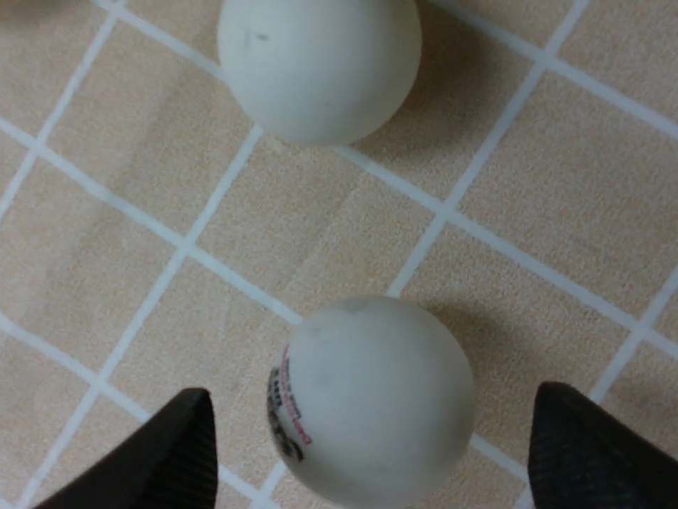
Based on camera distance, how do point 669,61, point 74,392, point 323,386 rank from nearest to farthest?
point 323,386 → point 669,61 → point 74,392

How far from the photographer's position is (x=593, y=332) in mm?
136

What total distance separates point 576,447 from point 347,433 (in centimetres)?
3.6

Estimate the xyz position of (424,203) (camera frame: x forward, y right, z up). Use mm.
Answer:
(144, 19, 12)

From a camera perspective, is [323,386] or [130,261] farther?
[130,261]

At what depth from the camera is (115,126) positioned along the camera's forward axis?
0.16 m

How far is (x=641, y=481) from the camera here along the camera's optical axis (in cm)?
8.0

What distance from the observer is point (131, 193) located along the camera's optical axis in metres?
0.16

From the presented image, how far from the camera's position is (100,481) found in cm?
8.5

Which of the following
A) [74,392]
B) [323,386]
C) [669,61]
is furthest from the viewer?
[74,392]

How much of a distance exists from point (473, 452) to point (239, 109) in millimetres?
95

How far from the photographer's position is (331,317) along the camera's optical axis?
11.7 cm

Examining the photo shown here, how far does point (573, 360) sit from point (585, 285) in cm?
1.6

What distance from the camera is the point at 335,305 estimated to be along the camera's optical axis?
0.398 feet

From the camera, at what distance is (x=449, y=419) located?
0.11 metres

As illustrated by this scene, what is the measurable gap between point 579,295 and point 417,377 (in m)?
0.05

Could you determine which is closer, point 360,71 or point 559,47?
point 360,71

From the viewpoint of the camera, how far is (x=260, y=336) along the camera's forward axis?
0.490 feet

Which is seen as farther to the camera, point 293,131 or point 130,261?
point 130,261

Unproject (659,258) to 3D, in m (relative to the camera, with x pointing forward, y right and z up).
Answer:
(0.135, 0.067, -0.001)

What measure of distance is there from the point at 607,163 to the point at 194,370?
0.10m

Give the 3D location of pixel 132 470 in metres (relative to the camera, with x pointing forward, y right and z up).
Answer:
(0.088, -0.028, -0.029)
